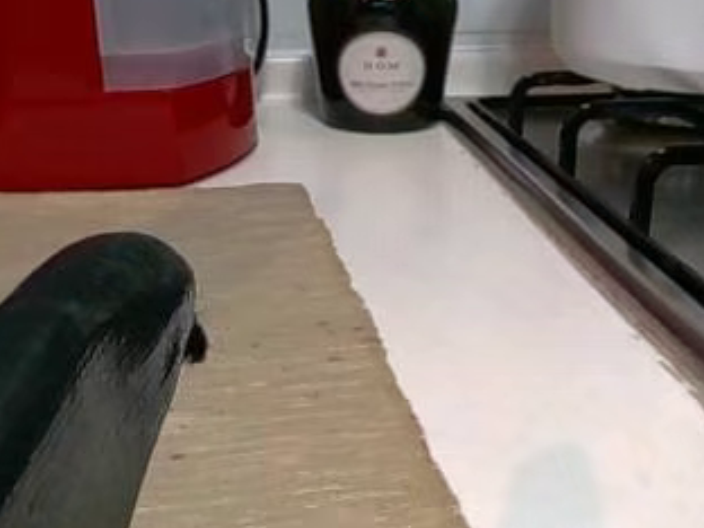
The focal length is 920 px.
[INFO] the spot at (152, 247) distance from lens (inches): 4
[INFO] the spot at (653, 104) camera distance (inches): 20
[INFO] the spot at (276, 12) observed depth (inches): 27
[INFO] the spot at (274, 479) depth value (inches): 9
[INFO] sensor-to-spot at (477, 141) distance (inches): 23
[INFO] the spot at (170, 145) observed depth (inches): 19
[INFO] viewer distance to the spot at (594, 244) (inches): 15
